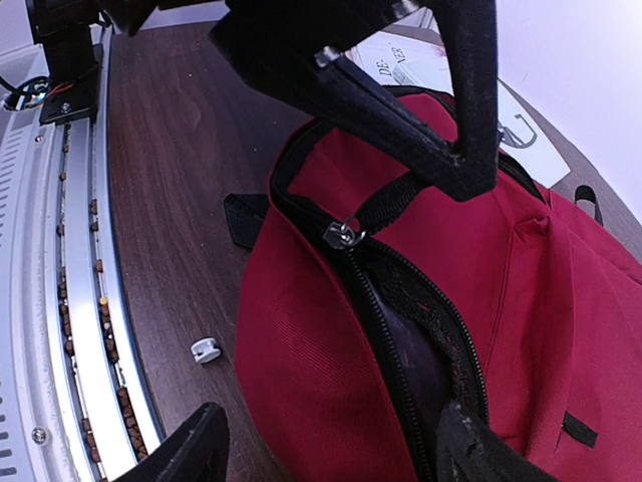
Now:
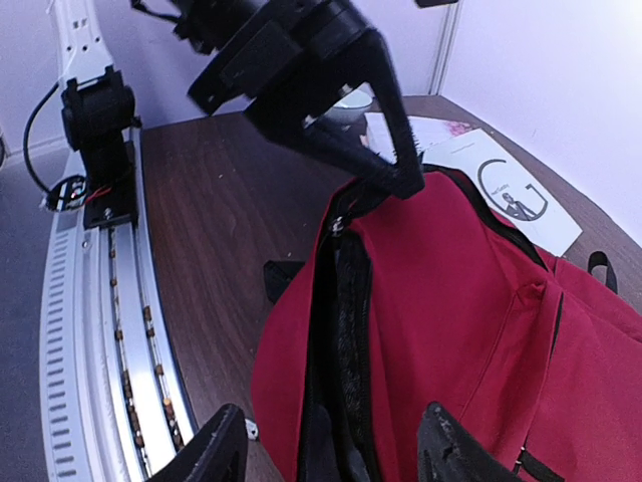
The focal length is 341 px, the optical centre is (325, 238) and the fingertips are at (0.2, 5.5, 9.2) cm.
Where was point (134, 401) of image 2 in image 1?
[69, 302]
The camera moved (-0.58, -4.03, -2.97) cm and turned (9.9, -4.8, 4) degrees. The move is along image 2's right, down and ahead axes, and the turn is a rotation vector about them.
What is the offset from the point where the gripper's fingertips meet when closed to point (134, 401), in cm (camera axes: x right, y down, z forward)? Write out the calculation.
In image 1: (69, 302)
Lens distortion: too large to triangulate
Depth by eye ≈ 21.4 cm
Right of the camera ≈ -14.8 cm
Down from the camera ≈ 12.6 cm
From the fingertips = (right, down, depth) - fingertips = (-14.8, 12.6, 21.4) - (0.2, 5.5, 9.2) = (-15.0, 7.1, 12.2) cm
Would the fingertips close on that exact spot? no
